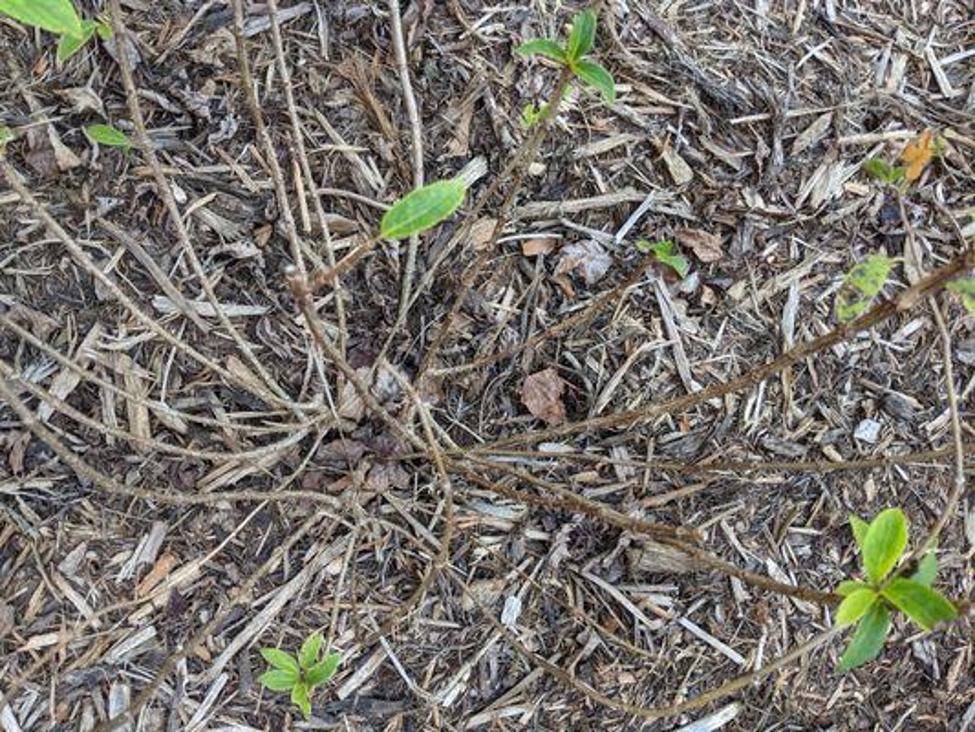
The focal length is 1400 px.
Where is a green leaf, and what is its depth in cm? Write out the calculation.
Position in the image: (423, 209)
Edges: (381, 233), (463, 185)
Span in the image = √((463 − 381)² + (233 − 185)²) = 95 px
Actual span ≈ 5.8 cm
Depth = focal length × actual span ÷ span in the image = 1400 × 5.8 ÷ 95 = 85.5 cm
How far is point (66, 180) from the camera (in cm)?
118.9
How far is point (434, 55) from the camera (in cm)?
124.6
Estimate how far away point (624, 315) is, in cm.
125.9
